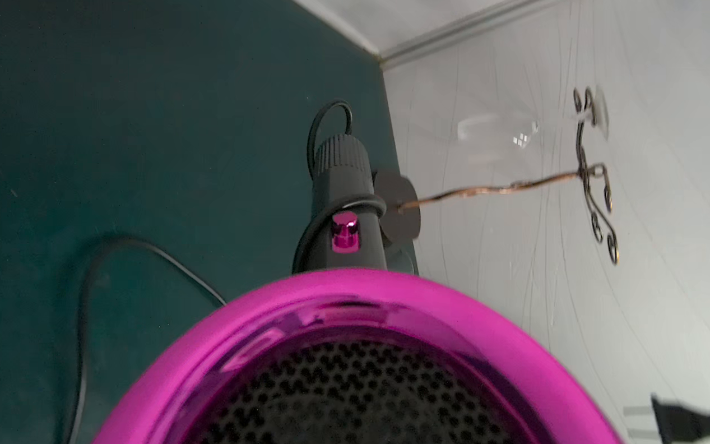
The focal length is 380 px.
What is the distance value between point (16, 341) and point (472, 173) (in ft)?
2.40

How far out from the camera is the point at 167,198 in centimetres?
30.2

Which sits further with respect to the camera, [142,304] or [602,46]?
[602,46]

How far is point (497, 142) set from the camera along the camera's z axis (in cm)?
52.4

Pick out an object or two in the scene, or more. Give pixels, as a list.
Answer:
- handle (343, 193)

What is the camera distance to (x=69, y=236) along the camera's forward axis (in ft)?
0.78

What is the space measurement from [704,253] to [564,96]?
33.2cm

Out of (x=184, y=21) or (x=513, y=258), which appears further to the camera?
(x=513, y=258)

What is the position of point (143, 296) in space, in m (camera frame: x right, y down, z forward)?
(-0.152, 0.049, 0.276)

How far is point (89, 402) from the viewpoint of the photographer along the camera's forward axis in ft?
0.79

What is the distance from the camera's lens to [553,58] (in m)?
0.69

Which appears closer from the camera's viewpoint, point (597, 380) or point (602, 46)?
point (602, 46)

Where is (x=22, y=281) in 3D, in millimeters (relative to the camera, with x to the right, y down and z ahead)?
(-188, 31, 216)

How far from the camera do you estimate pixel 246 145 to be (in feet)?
1.28

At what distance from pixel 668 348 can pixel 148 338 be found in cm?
79.9

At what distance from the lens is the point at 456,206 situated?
0.80 metres

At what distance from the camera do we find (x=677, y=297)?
2.136ft

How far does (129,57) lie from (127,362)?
212 mm
